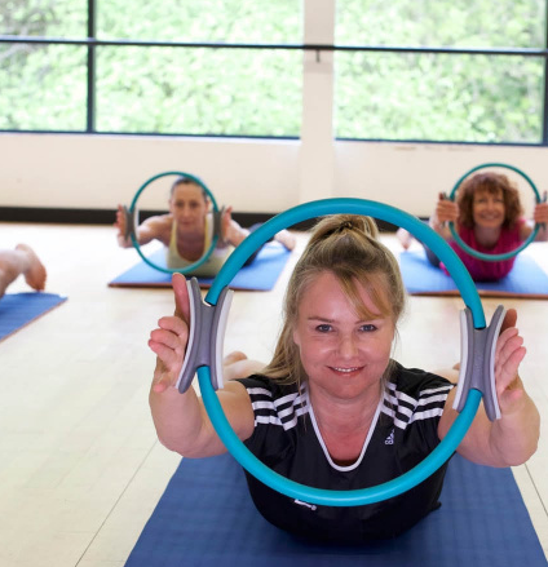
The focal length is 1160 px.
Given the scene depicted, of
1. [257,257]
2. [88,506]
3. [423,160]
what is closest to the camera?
[88,506]

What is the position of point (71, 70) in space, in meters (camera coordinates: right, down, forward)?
(-1.35, -1.42, 7.86)

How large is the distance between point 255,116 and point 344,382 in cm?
596

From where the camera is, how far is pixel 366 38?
7.64 meters

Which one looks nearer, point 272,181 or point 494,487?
point 494,487

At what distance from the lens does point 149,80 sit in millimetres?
7815

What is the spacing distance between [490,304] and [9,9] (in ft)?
14.2

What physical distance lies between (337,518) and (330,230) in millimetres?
533

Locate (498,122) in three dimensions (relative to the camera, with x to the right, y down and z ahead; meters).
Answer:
(1.49, -1.08, 7.66)

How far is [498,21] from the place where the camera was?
7.56 metres

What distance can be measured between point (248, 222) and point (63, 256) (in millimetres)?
1786

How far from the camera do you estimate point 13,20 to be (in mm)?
7852

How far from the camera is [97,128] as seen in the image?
7.90 metres

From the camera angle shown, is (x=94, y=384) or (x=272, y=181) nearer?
(x=94, y=384)

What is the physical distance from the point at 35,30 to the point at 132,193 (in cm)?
126

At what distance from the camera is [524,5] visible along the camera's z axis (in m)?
7.55

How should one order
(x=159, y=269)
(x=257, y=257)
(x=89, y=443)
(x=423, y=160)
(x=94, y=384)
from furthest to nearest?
(x=423, y=160), (x=257, y=257), (x=159, y=269), (x=94, y=384), (x=89, y=443)

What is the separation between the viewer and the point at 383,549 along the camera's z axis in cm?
220

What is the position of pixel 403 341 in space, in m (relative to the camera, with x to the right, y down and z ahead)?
(0.47, 0.21, 4.17)

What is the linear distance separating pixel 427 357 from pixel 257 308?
40.8 inches

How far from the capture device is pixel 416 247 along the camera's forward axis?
22.0 feet

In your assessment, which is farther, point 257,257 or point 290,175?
point 290,175

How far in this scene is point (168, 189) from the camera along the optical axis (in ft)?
25.7
